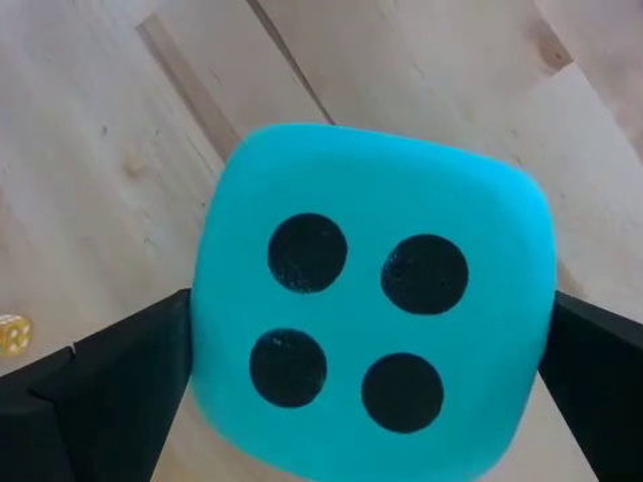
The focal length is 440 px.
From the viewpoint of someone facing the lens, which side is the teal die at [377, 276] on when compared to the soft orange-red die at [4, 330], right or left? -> left
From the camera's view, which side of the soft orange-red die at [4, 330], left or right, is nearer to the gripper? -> right
